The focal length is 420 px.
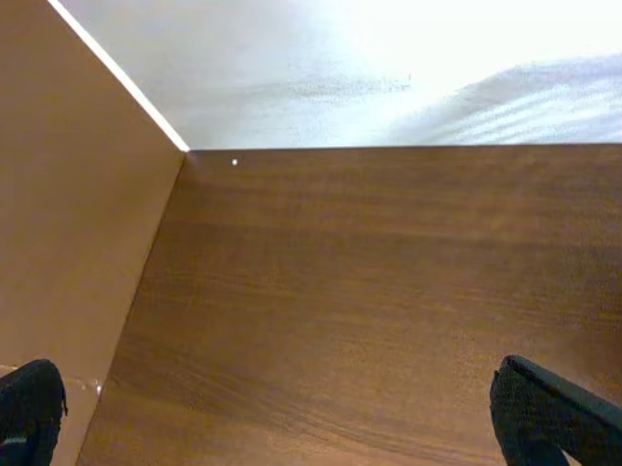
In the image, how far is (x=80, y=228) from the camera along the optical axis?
0.570m

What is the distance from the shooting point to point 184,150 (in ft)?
2.571

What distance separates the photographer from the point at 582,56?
0.458 metres

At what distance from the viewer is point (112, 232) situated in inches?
24.56

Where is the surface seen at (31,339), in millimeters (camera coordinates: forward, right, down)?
(501, -348, 133)

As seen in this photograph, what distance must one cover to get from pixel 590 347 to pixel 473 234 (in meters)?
0.178

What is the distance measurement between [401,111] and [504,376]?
0.539 meters

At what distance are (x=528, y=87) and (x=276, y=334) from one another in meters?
0.439

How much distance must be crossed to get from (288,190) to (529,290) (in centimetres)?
36.5

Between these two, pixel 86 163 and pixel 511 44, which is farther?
pixel 86 163

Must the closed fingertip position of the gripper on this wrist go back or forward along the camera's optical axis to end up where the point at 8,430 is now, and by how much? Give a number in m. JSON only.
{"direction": "back", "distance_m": 0.023}

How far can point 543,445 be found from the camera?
0.280ft

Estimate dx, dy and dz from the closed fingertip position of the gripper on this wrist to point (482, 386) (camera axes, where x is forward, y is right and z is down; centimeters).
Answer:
(38.5, 19.8, 13.8)

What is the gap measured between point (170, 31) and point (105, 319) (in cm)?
41.9

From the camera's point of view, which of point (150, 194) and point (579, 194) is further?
point (150, 194)

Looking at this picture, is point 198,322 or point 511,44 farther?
point 198,322

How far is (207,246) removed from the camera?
2.203 ft

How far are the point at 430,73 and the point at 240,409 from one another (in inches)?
19.09

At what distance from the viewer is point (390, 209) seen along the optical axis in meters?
0.613

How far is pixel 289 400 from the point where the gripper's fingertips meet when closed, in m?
0.470

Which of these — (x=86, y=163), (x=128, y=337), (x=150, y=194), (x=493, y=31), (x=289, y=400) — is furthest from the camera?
(x=150, y=194)

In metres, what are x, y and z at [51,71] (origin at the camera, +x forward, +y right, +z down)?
(0.521, -0.335, -0.208)

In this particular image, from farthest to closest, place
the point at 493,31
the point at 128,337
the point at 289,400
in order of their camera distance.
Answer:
the point at 128,337, the point at 289,400, the point at 493,31

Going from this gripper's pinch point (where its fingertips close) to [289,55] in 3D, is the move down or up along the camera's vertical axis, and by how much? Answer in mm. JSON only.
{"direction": "up", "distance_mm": 259}

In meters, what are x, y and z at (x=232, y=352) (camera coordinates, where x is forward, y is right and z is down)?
(0.578, -0.110, 0.166)

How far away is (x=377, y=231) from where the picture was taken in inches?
23.72

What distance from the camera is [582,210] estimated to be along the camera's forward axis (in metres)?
0.539
